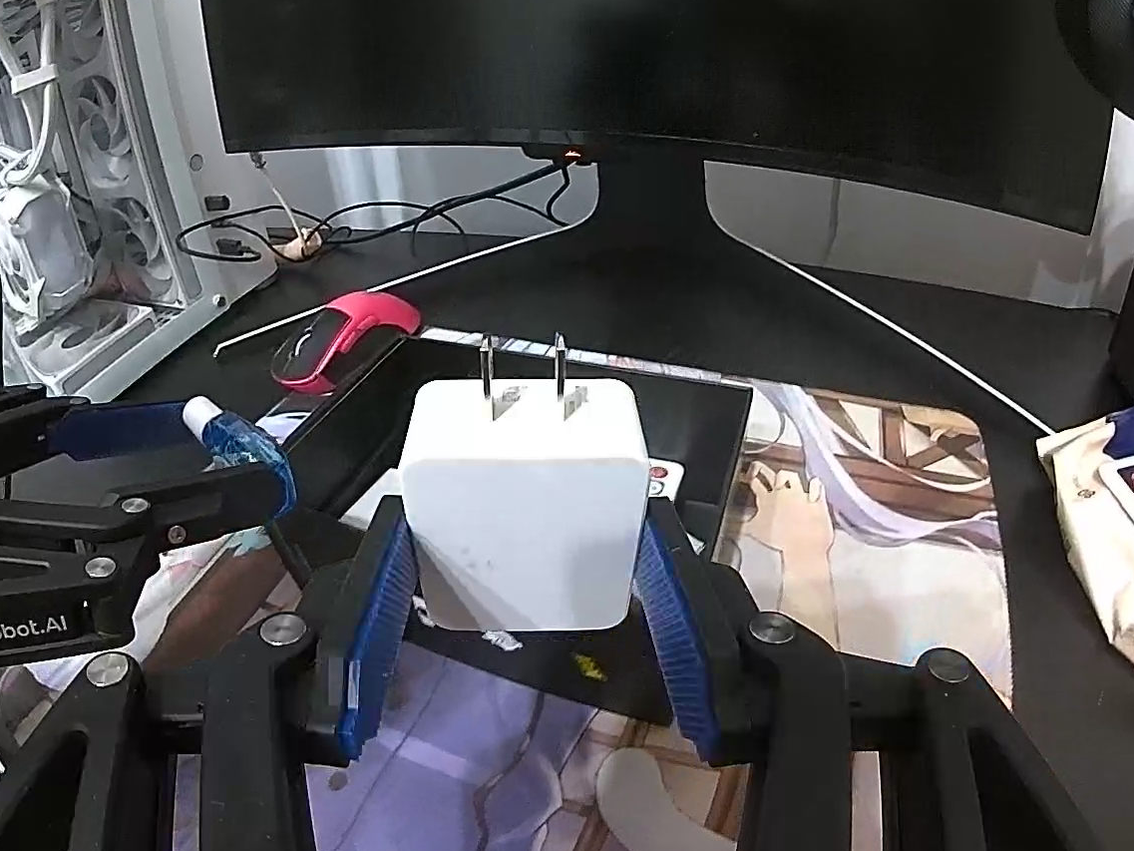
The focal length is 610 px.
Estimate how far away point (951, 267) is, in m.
0.439
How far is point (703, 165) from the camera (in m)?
0.456
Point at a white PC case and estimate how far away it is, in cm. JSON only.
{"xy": [57, 102], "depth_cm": 32.2}
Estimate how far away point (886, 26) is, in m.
0.224
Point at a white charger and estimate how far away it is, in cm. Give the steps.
Location: (523, 476)
Edges: (402, 487), (648, 484)
Span in the image = sqrt((648 - 402)**2 + (487 - 484)**2) = 246 px
Real span ~ 4.3 cm
Depth = focal length * real span / span in the image = 610 * 4.3 / 246 = 10.7 cm
